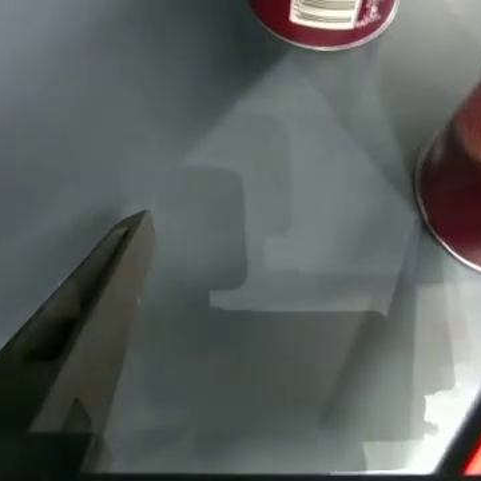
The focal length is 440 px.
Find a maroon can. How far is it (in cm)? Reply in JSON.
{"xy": [315, 24], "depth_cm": 16.4}
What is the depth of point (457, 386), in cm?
14.8
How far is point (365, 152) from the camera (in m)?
0.169
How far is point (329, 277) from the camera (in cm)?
15.4
